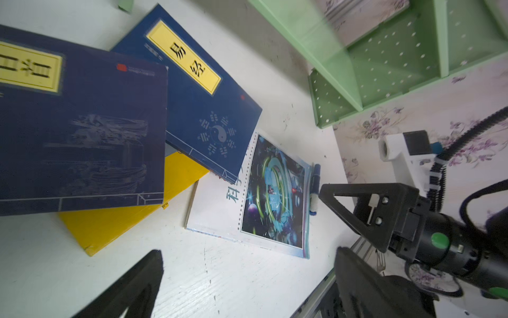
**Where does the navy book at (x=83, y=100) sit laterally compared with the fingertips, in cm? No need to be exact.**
14 cm left

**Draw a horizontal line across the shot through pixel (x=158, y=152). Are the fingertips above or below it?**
Below

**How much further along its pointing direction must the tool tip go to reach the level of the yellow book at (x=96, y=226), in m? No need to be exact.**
0.05 m

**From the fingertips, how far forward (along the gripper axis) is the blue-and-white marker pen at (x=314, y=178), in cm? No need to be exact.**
31 cm

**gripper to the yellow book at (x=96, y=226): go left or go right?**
Left

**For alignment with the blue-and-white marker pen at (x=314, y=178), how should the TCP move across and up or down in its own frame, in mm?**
162 mm right, 151 mm down

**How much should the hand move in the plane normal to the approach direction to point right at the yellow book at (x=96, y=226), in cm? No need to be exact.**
13 cm left, 3 cm down

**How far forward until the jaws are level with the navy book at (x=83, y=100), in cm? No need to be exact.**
9 cm

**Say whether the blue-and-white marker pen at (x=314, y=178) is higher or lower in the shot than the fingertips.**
Higher

